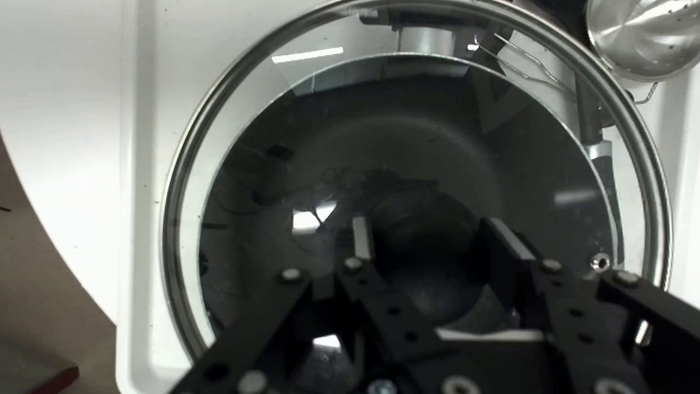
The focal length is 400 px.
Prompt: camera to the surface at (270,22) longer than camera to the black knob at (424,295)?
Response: yep

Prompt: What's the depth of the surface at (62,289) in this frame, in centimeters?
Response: approx. 110.3 centimeters

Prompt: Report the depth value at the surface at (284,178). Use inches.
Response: approx. 8.1 inches

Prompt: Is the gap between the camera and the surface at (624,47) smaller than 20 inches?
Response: yep

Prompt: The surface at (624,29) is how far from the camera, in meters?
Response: approx. 0.274 meters

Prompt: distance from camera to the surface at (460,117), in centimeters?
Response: approx. 20.0 centimeters

